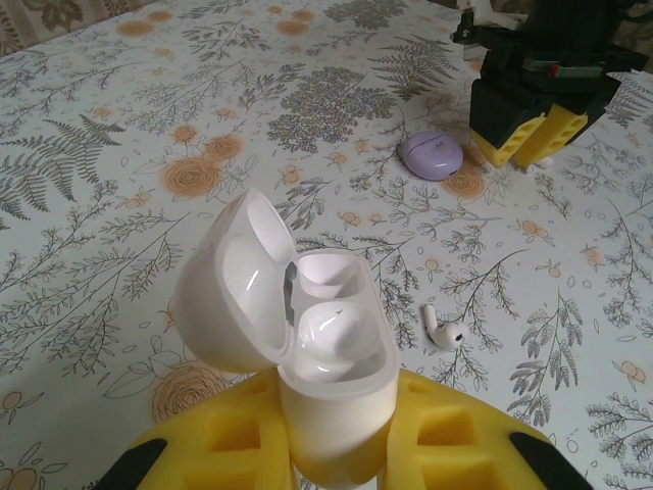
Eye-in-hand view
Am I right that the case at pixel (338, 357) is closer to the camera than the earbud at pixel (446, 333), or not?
yes
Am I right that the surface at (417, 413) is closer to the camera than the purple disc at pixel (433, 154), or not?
yes
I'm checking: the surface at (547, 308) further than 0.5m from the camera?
no
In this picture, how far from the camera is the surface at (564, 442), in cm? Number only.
21.0
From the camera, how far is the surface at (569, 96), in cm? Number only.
29.4
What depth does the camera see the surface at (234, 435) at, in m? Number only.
0.072
